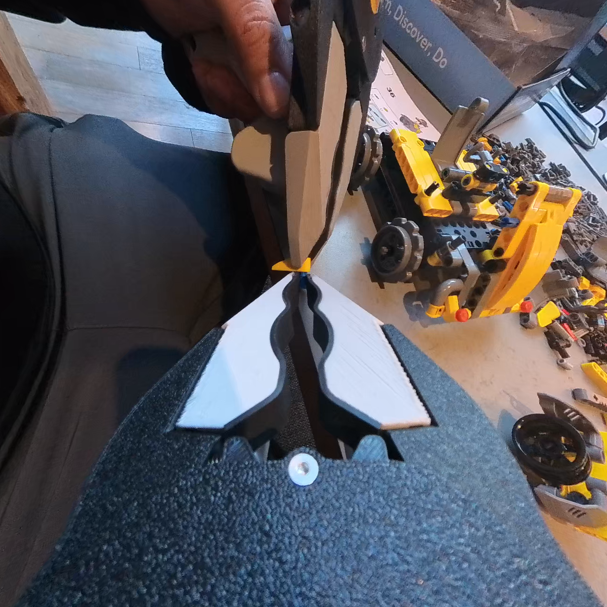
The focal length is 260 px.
- Which is closer to the camera if you compare the black wheel located at (x=549, y=452) and pixel (x=504, y=104)?
- The black wheel located at (x=549, y=452) is the nearer one.
- For this image, determine the depth of the dark box located at (x=465, y=43).
- Maybe 11.1 inches.
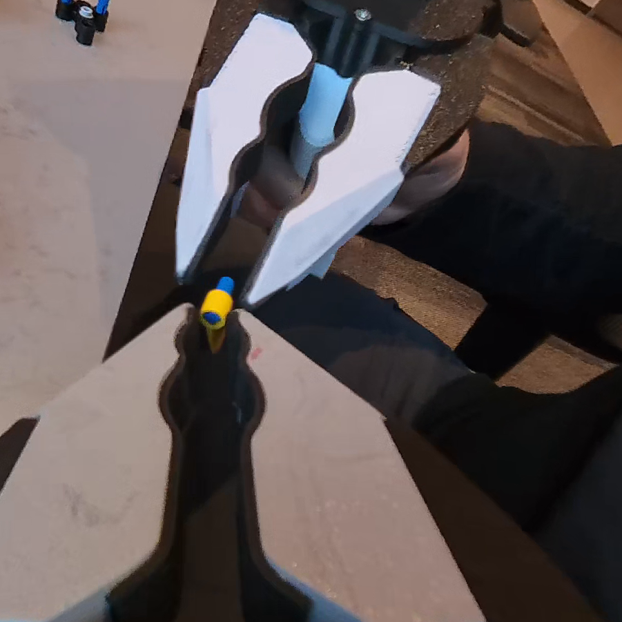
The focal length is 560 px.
- Which is closer to the camera if you compare the small yellow bush located at (x=213, y=303) and pixel (x=448, y=187)?
- The small yellow bush located at (x=213, y=303) is the nearer one.
- For this image, determine the depth of pixel (x=241, y=306).
- Maybe 6.1 inches.
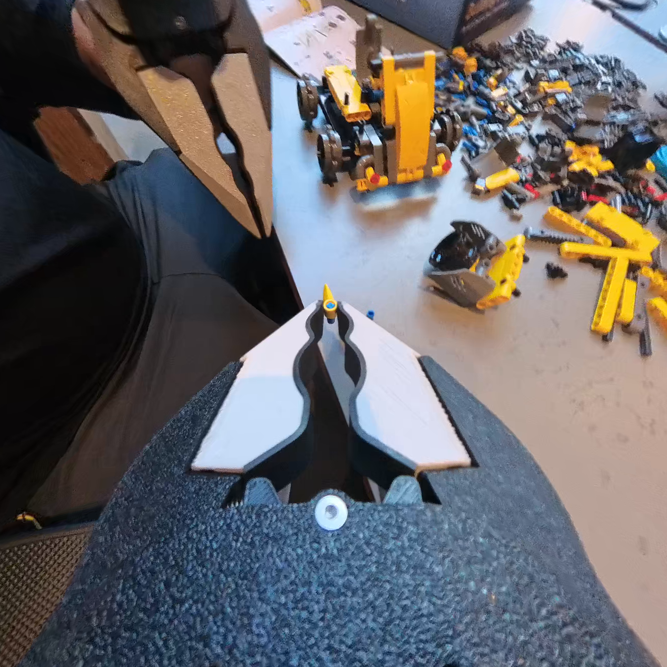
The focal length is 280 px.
- For this image, determine the depth of the yellow bucket assembly located at (x=476, y=267).
- Maybe 7.8 inches.
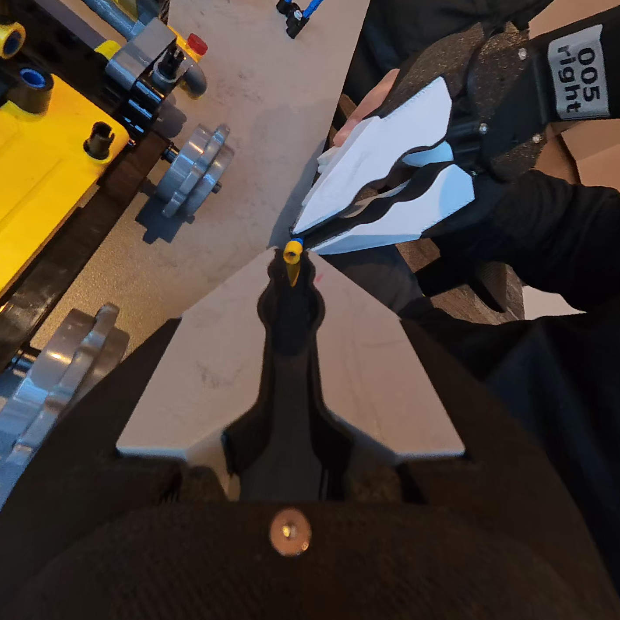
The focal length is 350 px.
- For this image, determine the depth of the pale table located at (x=269, y=84).
- Maybe 7.8 inches.
